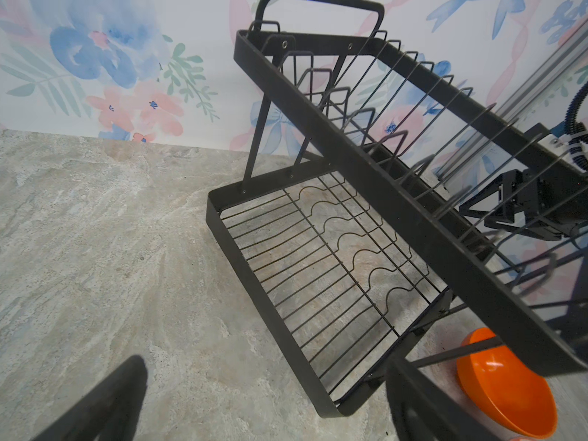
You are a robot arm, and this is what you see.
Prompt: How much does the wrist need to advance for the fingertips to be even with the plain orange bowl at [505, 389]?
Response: 13.9 centimetres.

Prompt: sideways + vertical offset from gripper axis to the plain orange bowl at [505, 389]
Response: Right 32.6 centimetres; down 24.4 centimetres.

